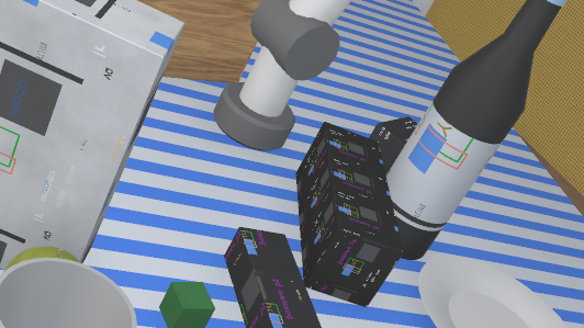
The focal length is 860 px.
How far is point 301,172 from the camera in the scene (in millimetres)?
892

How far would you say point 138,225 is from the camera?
72.7cm

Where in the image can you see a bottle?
(469, 122)

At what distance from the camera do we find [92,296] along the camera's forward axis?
51.4 centimetres

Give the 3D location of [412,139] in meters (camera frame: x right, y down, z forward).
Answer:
(0.116, -0.023, 0.837)

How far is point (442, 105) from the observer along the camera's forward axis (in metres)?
0.803

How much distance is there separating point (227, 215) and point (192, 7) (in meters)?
0.250

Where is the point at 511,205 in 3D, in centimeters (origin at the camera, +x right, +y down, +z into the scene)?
(27.2, 5.2, 107.9)

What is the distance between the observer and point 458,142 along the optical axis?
2.620 feet

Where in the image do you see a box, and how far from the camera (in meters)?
(346, 216), 0.746 meters

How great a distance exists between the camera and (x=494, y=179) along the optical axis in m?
1.122

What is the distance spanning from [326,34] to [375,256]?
242 millimetres

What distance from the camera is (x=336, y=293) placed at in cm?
76.3

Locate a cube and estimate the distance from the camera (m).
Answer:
(187, 307), 0.629 m

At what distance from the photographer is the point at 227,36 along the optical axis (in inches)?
38.03
